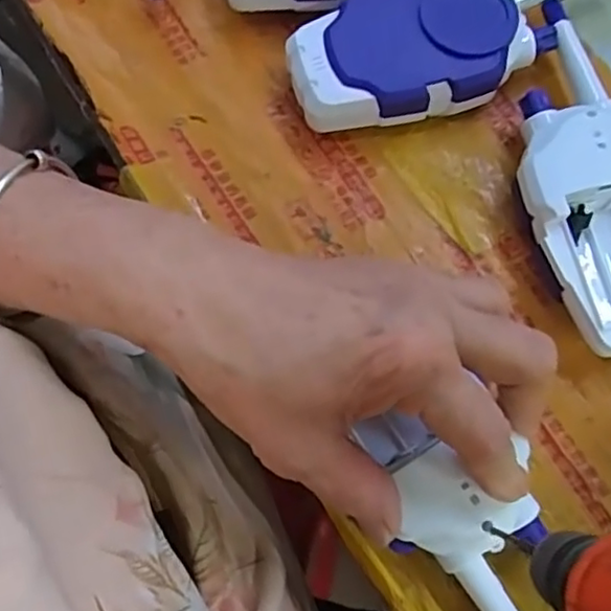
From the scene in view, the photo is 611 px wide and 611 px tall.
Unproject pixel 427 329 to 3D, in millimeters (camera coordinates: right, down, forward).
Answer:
(36, 7, 198)

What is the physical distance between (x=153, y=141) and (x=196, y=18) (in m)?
0.075

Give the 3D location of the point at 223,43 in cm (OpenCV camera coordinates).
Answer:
(-4.3, -13.6, 34.3)

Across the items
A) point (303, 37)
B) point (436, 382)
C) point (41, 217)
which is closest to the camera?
point (436, 382)

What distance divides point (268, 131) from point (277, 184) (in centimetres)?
2.9

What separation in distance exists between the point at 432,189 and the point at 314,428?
0.153 meters

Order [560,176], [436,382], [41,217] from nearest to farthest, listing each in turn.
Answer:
[436,382], [41,217], [560,176]

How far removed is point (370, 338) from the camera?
0.198 meters

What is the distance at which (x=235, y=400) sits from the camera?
0.210 m

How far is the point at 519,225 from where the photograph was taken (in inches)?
12.33

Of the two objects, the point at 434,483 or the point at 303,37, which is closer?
the point at 434,483

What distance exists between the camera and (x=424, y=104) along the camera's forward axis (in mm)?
303

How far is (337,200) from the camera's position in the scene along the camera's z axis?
31.8cm

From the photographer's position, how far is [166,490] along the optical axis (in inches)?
10.79

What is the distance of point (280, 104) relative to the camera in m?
0.331

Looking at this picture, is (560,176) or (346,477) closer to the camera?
(346,477)

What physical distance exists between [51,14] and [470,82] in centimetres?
21.9

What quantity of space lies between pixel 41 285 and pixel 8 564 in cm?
8.6

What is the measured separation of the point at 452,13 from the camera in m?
0.308

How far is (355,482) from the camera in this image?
23.0cm

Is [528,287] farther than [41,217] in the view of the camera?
Yes

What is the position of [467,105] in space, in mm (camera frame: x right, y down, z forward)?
(77, -95, 318)

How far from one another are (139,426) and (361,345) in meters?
0.125
